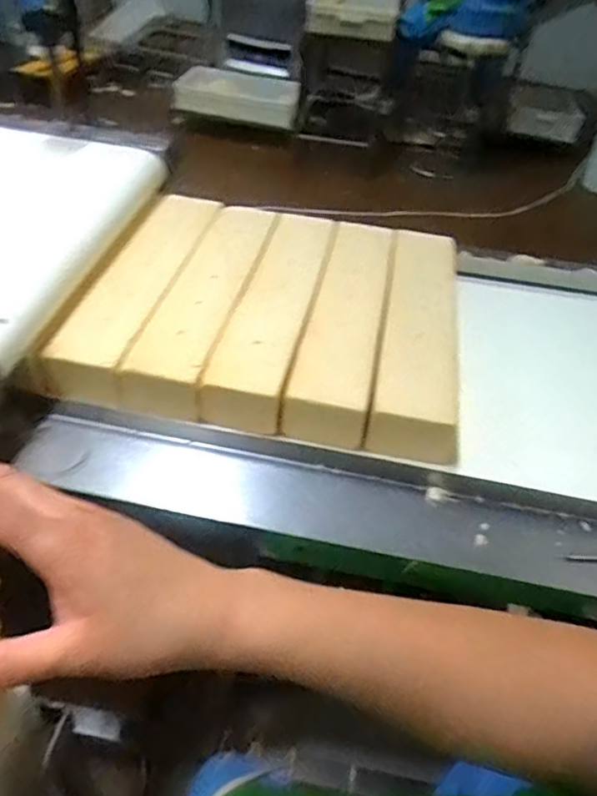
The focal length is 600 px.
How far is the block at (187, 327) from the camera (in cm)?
69.8
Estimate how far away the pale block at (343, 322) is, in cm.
69.0
